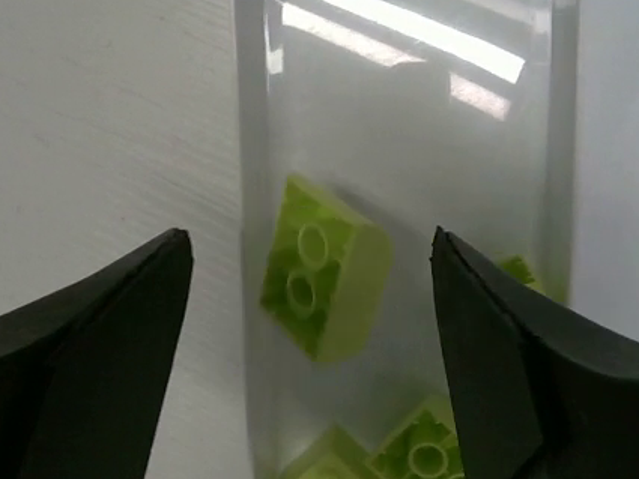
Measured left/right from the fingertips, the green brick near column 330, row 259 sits 0.005 meters to the right.
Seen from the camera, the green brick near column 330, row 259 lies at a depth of 0.170 meters.
